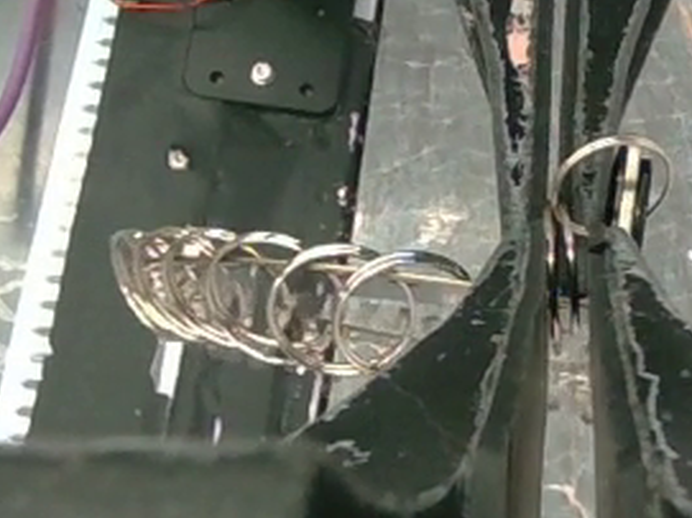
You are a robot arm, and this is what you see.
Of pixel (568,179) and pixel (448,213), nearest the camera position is pixel (568,179).
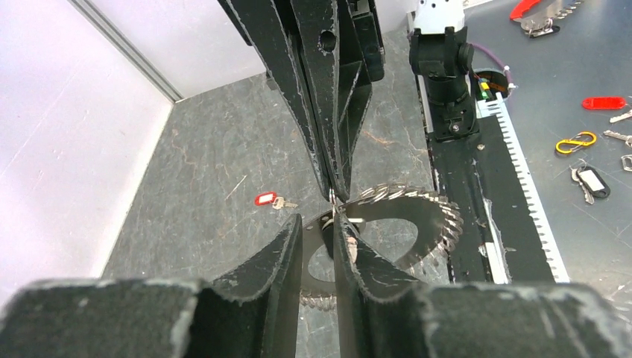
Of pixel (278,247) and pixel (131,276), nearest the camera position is pixel (278,247).
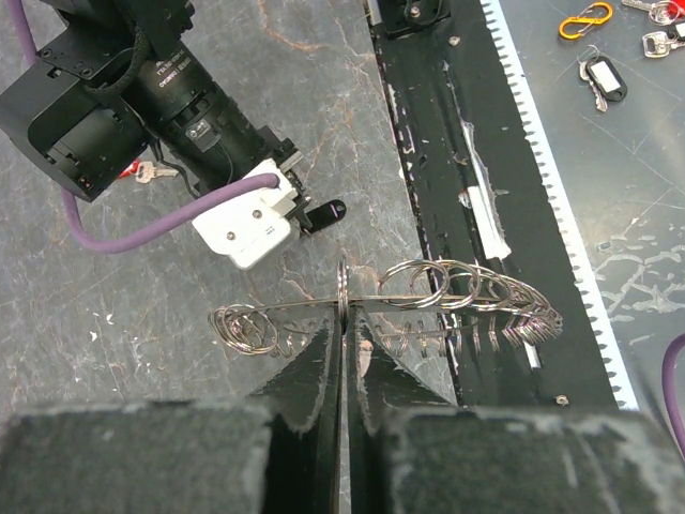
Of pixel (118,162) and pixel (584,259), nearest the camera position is pixel (118,162).
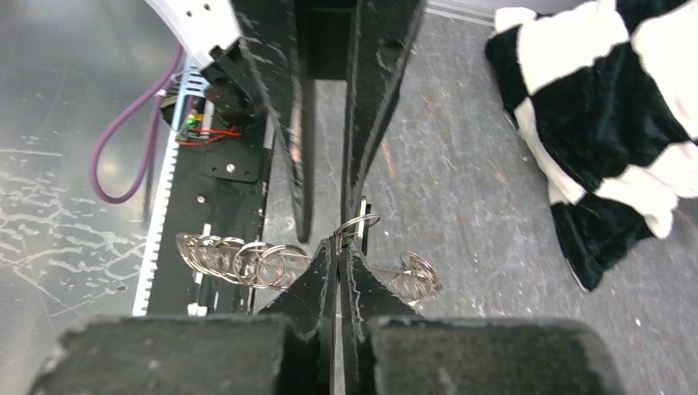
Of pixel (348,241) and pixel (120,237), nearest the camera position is pixel (348,241).
